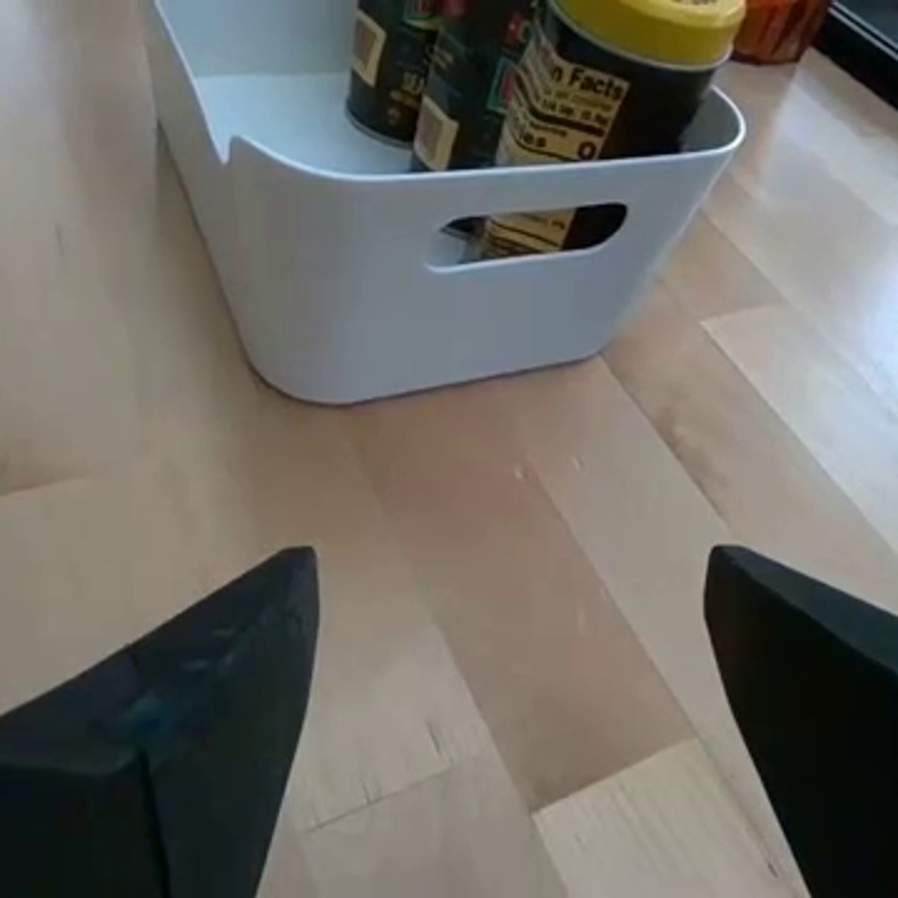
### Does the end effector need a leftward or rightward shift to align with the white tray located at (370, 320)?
The lateral correction needed for the white tray is to the left.

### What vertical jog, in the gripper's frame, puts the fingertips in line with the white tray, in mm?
According to the wrist camera, the white tray sits relative to the claw's center line at 15 millimetres up.

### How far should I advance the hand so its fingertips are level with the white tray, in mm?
Depth-wise, along the approach, the white tray lies in front of the fingers by 103 millimetres.

